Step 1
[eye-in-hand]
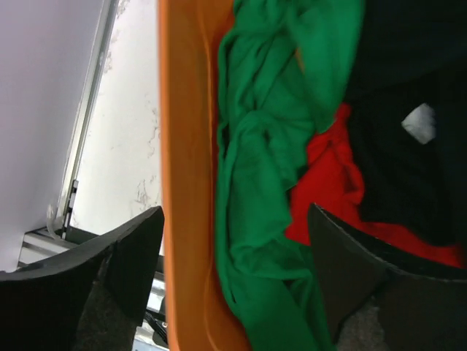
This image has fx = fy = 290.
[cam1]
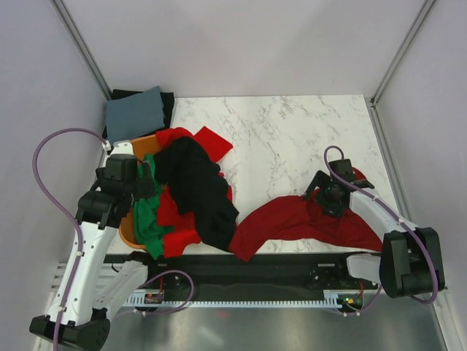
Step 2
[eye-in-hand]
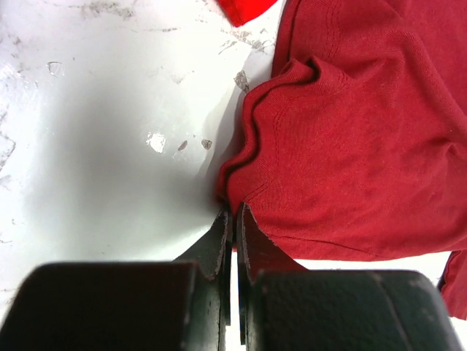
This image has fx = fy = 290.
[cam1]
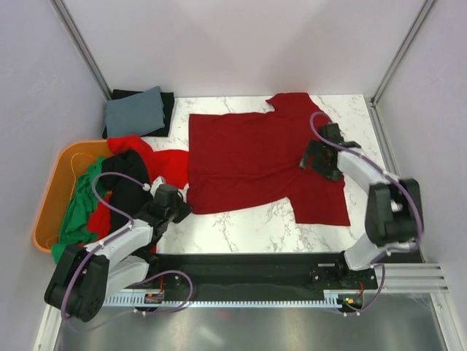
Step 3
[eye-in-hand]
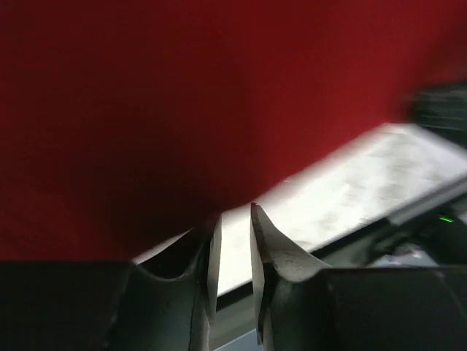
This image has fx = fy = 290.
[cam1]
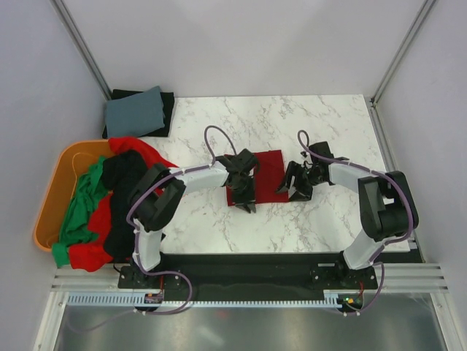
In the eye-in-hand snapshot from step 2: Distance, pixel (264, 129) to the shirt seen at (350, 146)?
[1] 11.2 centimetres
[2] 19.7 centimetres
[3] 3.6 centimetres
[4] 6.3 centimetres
4
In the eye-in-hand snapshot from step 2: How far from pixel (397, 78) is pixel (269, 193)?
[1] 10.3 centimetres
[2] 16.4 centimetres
1
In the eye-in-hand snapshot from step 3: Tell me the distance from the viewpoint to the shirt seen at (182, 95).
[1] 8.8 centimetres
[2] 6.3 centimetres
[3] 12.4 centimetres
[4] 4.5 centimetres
3
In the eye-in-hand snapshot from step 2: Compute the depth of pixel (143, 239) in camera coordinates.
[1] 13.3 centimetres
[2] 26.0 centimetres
1
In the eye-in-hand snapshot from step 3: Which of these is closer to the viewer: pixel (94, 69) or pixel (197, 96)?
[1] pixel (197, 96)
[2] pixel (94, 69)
2
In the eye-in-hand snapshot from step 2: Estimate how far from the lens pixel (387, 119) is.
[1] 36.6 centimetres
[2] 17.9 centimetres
2
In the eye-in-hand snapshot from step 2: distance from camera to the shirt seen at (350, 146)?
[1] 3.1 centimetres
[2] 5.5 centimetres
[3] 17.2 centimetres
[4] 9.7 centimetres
3
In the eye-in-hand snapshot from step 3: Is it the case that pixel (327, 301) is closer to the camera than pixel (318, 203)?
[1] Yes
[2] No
1
